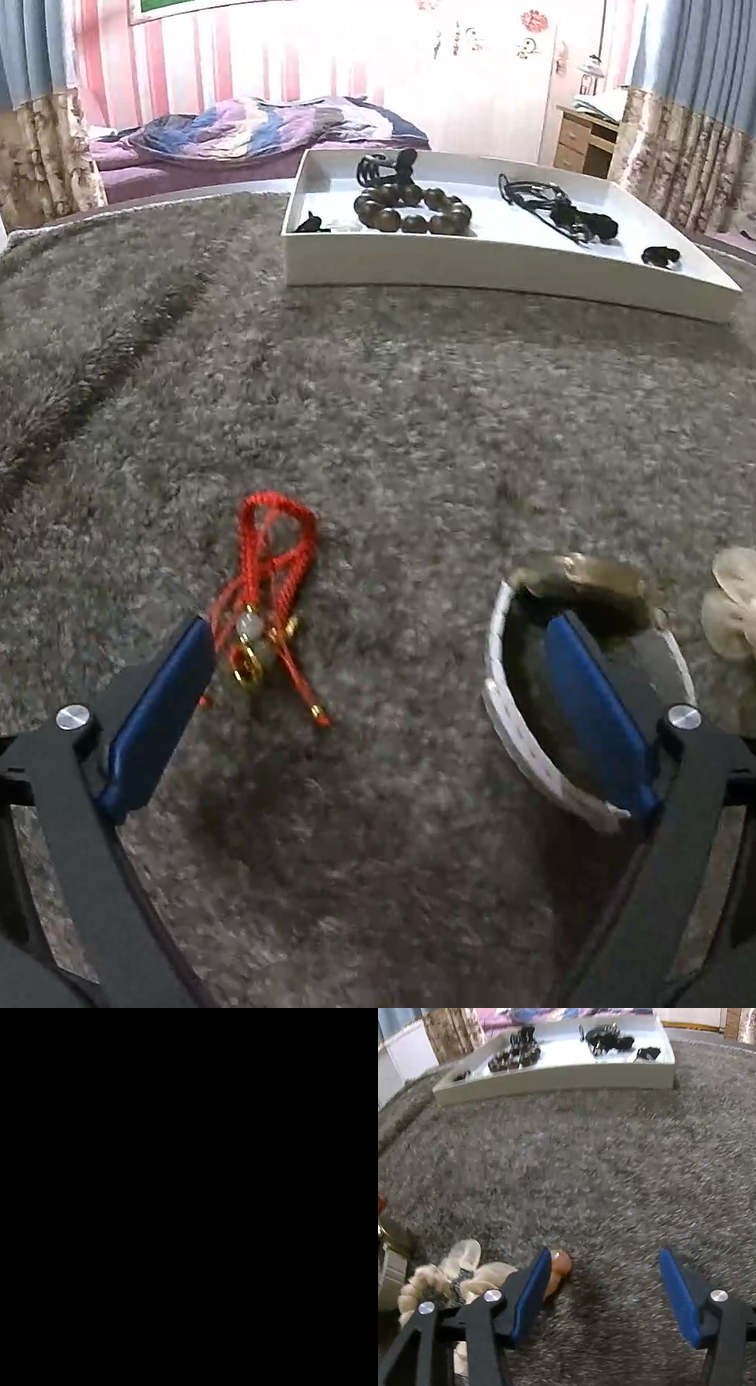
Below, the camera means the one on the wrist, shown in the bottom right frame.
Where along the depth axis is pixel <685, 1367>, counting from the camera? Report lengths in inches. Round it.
3 in
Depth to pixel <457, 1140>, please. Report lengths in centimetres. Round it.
25 cm
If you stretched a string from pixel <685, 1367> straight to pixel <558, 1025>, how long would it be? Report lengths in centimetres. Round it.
53 cm
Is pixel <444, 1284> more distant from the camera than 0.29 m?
No
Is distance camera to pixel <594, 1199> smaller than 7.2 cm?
No
